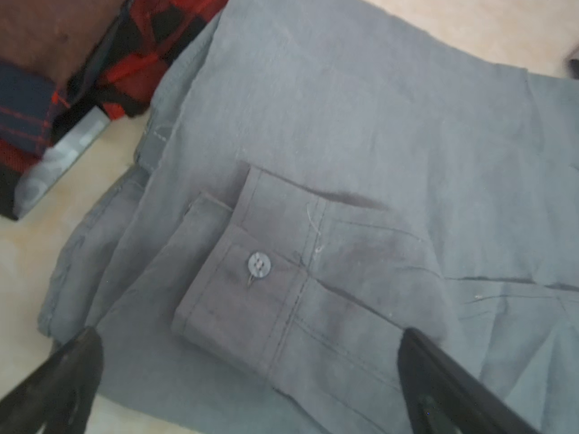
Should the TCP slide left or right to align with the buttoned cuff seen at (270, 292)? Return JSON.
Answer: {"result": "right"}
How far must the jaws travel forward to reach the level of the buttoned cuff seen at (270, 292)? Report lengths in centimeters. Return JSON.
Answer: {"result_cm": 5.8}
